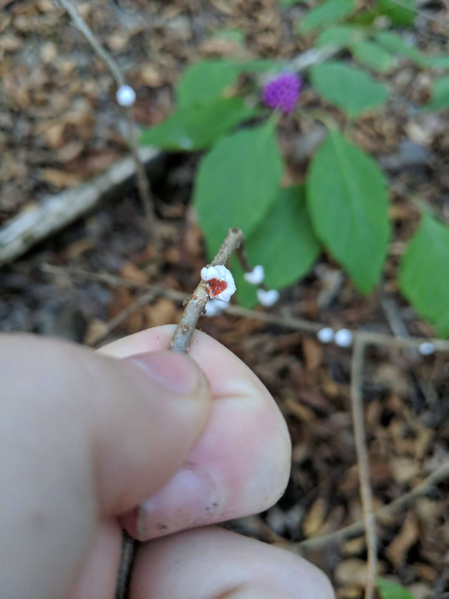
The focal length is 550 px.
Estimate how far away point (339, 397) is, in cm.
42.7
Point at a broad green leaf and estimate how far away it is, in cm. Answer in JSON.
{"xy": [349, 208], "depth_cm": 35.2}
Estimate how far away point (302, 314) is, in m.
0.458
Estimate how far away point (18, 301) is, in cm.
43.6
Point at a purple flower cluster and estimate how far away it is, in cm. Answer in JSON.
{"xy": [282, 92], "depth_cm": 39.0}
